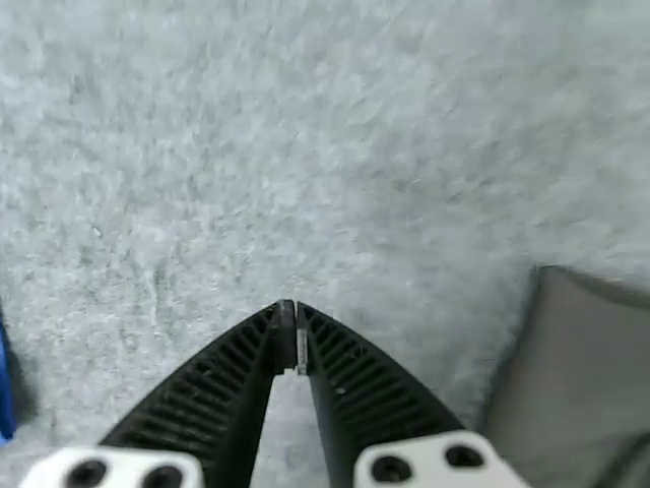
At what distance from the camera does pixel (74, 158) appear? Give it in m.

0.163m

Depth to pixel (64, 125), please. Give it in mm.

161mm

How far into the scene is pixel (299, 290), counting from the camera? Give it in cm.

17.5cm

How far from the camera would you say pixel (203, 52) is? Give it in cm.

15.7cm

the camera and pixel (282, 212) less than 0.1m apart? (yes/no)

no

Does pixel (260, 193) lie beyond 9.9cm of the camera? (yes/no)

yes

